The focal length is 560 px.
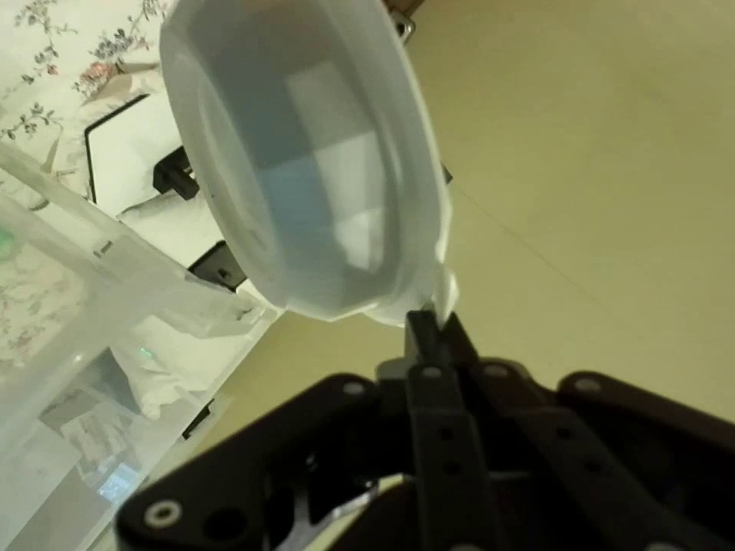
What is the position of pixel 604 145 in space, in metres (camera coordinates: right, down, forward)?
(0.539, -0.297, 1.320)

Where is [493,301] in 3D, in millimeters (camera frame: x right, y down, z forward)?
(280, 59, 1275)

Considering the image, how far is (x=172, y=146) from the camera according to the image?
684 mm

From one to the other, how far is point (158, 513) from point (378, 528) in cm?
3.3

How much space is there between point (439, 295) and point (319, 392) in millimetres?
58

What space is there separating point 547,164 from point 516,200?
11.1 centimetres

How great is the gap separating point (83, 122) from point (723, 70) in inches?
54.42

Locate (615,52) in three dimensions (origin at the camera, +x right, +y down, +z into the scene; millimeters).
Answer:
(572, -518, 1343)

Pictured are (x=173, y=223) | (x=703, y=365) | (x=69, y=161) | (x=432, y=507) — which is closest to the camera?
(x=432, y=507)

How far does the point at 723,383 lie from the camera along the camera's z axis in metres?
1.246

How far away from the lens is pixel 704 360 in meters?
1.253

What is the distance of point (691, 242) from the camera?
1286mm

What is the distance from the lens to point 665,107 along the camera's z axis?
1323 mm

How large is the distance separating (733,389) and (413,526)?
4.618ft

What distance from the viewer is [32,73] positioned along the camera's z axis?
397 millimetres

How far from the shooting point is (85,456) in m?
0.479

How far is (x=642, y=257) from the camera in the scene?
1284 mm

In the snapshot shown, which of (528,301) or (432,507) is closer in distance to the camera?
(432,507)

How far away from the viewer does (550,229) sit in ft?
4.252

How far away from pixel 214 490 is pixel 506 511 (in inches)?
1.81

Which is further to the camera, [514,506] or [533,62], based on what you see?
[533,62]

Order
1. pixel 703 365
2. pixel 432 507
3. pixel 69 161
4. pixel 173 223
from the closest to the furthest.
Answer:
pixel 432 507 < pixel 69 161 < pixel 173 223 < pixel 703 365

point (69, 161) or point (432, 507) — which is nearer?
point (432, 507)
